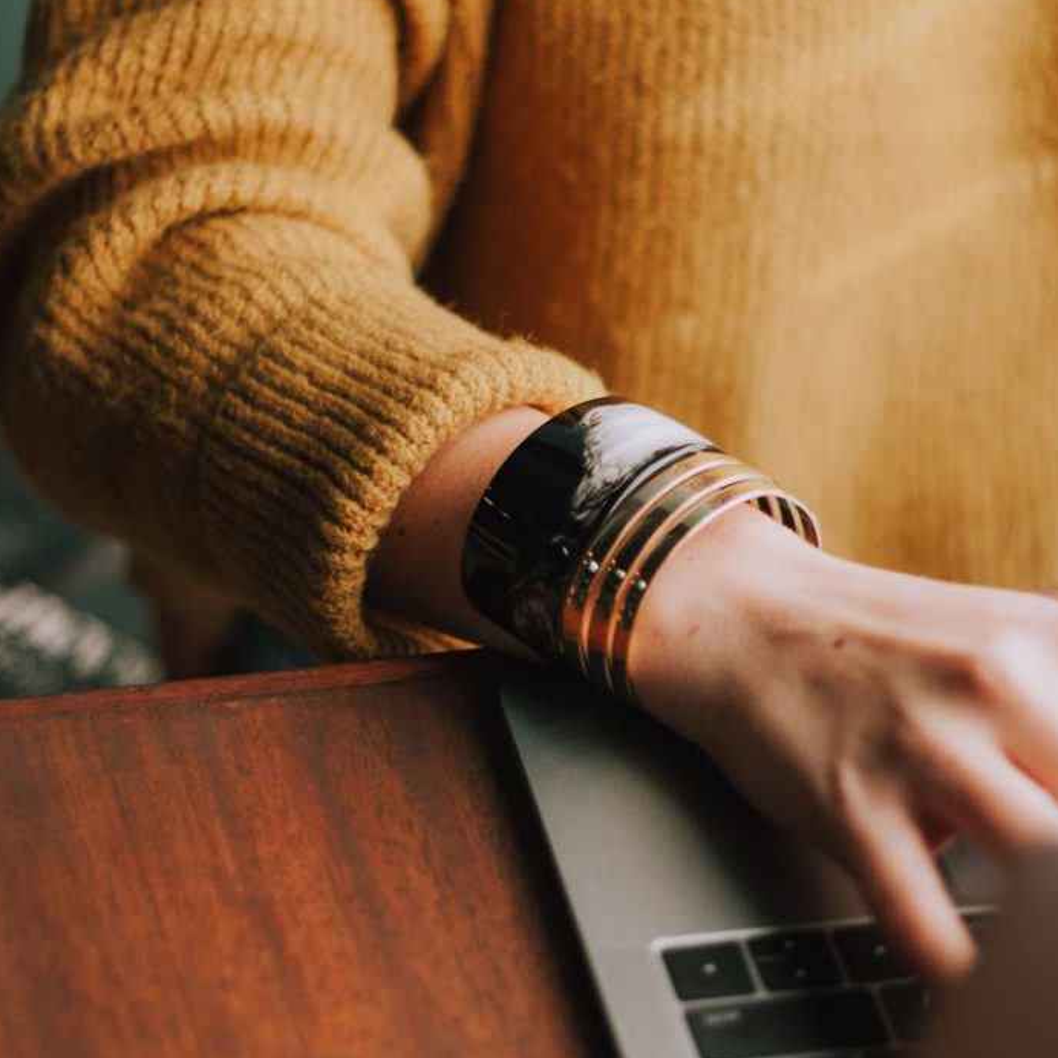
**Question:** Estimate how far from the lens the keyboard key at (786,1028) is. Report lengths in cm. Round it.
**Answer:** About 60 cm.

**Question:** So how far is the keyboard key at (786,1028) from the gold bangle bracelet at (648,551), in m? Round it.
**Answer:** Roughly 0.15 m in a straight line.

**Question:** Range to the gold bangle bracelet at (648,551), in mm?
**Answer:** Close to 686 mm.

